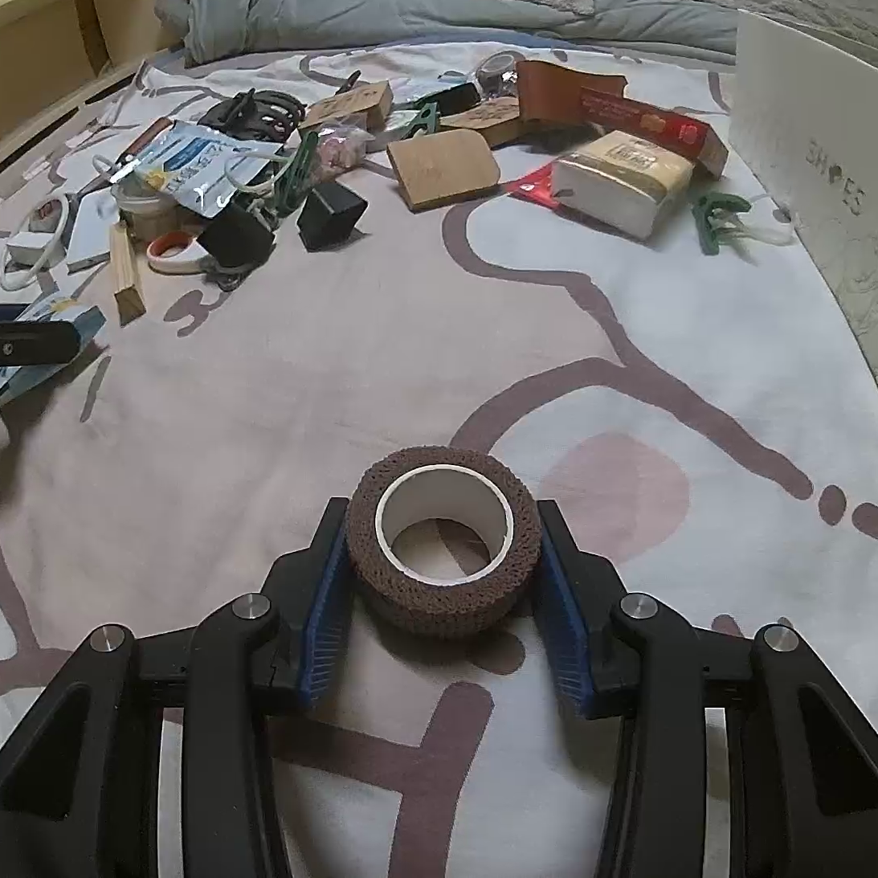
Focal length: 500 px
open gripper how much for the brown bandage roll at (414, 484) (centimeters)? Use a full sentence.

Width-wise, the brown bandage roll at (414, 484) comes in at 4.0 cm.

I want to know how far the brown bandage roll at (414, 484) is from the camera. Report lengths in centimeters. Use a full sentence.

Relative to the camera, the brown bandage roll at (414, 484) sits at a depth of 11.2 cm.

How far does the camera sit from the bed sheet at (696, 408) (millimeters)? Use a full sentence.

The camera is separated from the bed sheet at (696, 408) by 146 mm.

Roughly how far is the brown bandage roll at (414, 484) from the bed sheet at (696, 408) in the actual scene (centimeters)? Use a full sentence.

The bed sheet at (696, 408) lies at a distance from the brown bandage roll at (414, 484) of about 9.5 cm.

